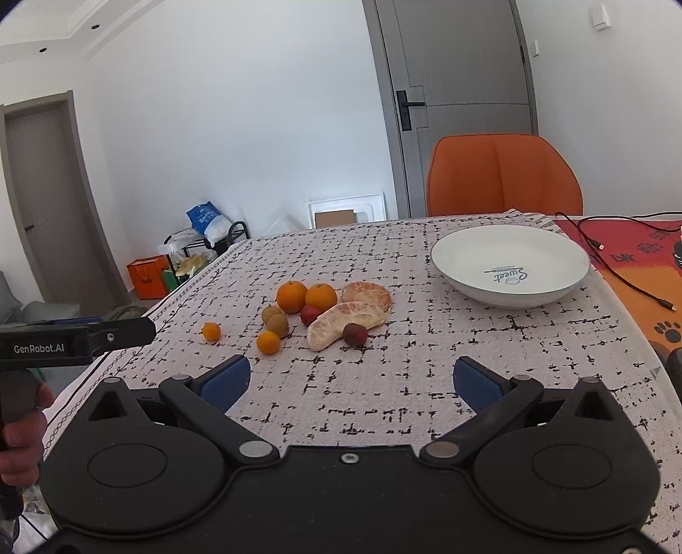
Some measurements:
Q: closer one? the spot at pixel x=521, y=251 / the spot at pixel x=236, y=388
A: I'd say the spot at pixel x=236, y=388.
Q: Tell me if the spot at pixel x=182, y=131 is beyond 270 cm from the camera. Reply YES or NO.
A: NO
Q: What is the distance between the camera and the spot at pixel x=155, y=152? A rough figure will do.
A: 192 cm, roughly.
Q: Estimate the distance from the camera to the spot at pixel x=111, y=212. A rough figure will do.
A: 217 cm, roughly.
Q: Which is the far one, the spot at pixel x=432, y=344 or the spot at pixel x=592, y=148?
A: My answer is the spot at pixel x=592, y=148.
